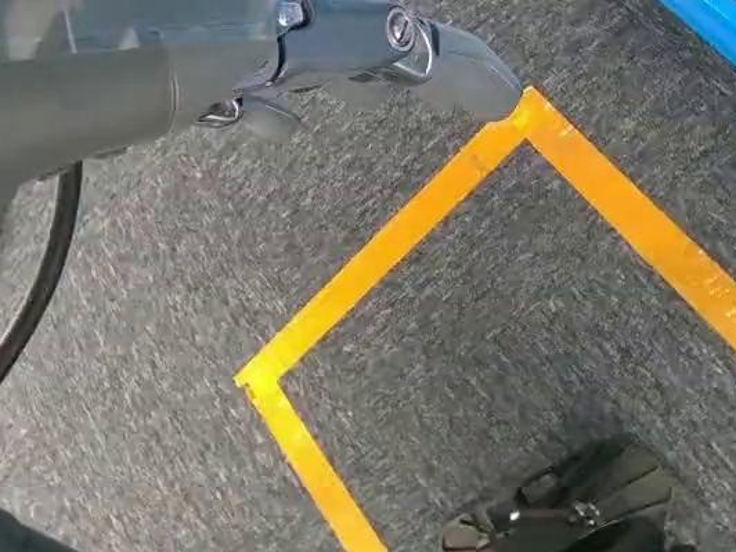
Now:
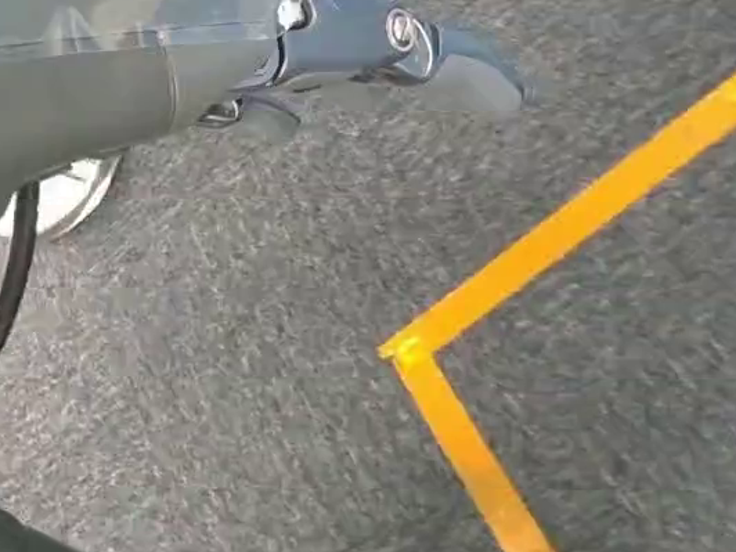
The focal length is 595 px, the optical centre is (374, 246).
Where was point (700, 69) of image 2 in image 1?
out of view
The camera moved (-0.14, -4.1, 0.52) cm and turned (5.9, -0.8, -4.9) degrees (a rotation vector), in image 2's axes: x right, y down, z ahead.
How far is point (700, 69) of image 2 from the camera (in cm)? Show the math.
Match in image 1: out of view, so can't triangulate
Depth ≈ 63.1 cm
